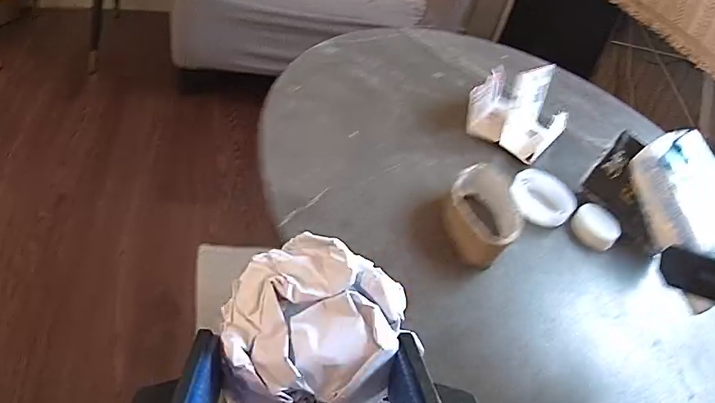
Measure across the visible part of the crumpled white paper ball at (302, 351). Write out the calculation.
Actual size ≈ 3.8 cm
Edges: (222, 344), (390, 360)
Size in pixels = √((390 - 222)² + (360 - 344)²) = 169 px
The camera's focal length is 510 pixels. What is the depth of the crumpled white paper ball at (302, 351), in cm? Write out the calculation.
Distance = focal length × actual size / size in pixels = 510 × 3.8 / 169 = 11.5 cm
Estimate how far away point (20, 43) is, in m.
1.332
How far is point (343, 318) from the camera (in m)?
0.112
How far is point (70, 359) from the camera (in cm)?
68.8
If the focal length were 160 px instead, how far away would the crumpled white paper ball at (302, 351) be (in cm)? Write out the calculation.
Distance = focal length × actual size / size in pixels = 160 × 3.8 / 169 = 3.6 cm
